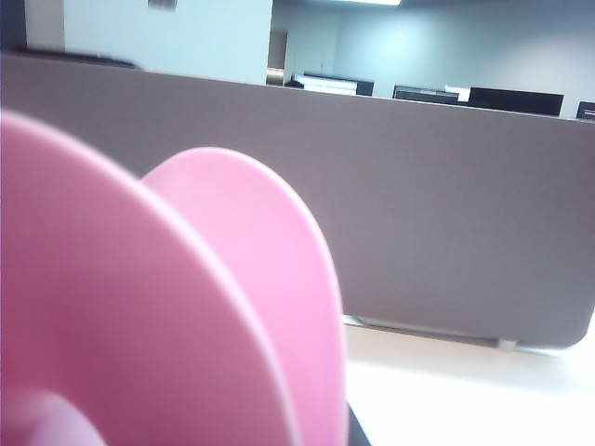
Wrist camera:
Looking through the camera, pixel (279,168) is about 57.8 cm away.
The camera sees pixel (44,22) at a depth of 161.5 cm.
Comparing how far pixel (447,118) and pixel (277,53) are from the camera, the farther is pixel (277,53).
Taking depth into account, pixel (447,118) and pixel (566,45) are 451.9 cm apart.
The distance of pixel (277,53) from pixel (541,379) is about 547.3 cm.
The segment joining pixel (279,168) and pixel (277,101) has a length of 8.8 cm.
